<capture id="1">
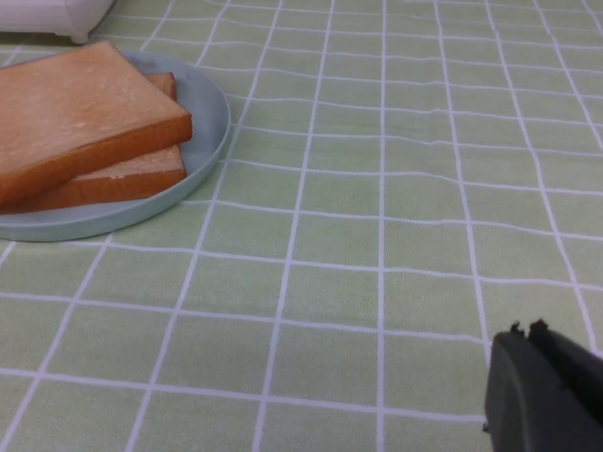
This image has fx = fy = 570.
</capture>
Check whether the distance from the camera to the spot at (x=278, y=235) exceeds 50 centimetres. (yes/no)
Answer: no
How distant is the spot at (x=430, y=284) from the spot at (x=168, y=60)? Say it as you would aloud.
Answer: twenty-six centimetres
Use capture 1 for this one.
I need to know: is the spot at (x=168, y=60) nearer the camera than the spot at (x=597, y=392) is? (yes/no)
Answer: no
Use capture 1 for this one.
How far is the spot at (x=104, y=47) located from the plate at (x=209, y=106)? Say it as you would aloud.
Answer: eight centimetres
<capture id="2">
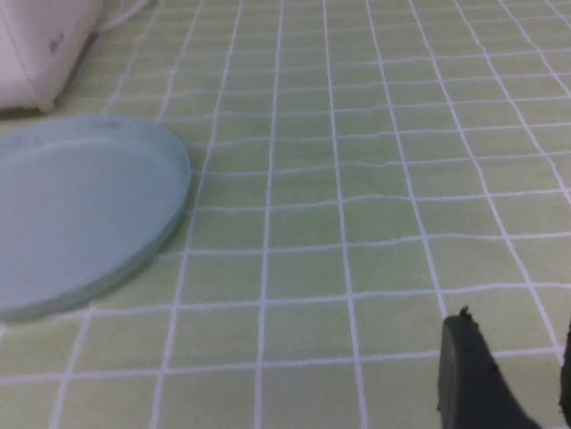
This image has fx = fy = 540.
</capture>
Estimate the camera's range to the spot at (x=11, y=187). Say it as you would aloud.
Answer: forty centimetres
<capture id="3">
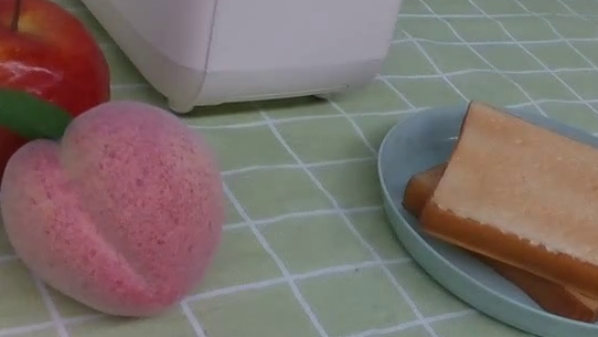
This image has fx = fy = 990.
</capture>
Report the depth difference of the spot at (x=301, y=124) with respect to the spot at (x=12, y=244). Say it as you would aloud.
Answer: seventeen centimetres
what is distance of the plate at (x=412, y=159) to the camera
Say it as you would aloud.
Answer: fifty-three centimetres
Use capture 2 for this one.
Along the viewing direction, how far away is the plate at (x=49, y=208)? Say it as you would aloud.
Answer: thirty-eight centimetres
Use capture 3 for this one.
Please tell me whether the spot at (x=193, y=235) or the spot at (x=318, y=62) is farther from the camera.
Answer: the spot at (x=318, y=62)
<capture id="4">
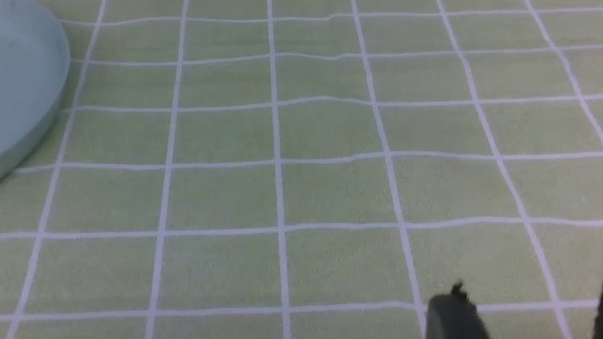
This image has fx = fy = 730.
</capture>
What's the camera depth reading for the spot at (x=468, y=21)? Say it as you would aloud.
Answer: forty centimetres
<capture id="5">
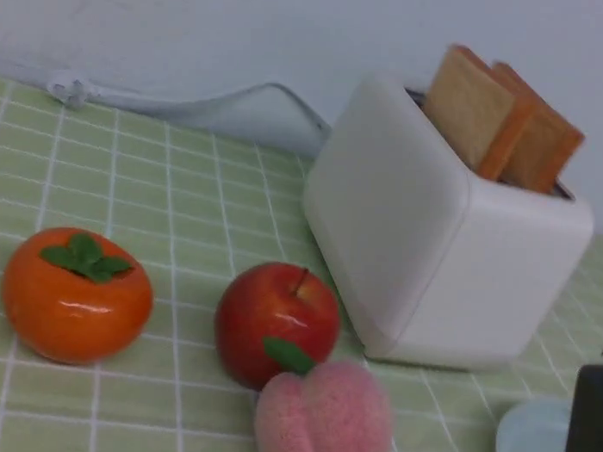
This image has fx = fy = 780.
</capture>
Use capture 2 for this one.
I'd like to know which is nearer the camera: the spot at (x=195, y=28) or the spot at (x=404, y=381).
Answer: the spot at (x=404, y=381)
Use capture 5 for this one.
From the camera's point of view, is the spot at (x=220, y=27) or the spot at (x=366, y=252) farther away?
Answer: the spot at (x=220, y=27)
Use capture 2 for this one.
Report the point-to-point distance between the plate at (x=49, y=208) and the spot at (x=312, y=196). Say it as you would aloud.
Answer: eighteen centimetres
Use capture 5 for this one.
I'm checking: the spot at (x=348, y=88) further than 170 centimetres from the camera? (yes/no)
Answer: no
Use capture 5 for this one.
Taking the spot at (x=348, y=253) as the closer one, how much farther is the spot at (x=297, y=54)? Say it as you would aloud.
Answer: eighteen centimetres
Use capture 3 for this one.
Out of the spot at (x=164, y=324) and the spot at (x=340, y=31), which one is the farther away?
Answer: the spot at (x=340, y=31)
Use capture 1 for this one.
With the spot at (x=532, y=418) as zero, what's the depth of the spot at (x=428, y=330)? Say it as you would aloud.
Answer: eighteen centimetres
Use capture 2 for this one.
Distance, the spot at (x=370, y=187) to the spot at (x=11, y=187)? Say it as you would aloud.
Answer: twenty-six centimetres
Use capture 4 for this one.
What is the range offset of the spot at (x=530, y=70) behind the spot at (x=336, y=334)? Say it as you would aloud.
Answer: eleven centimetres
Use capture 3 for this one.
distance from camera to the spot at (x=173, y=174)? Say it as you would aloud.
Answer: thirty-seven centimetres
